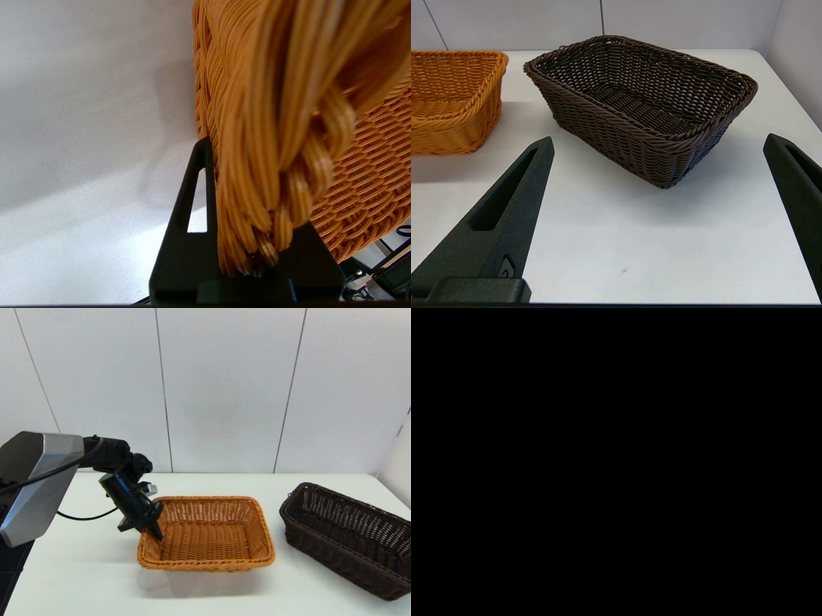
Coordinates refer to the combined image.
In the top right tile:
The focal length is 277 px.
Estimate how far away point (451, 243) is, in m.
0.073
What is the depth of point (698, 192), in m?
0.391
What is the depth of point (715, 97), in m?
0.445
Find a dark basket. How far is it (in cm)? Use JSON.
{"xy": [664, 177], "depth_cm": 37.1}
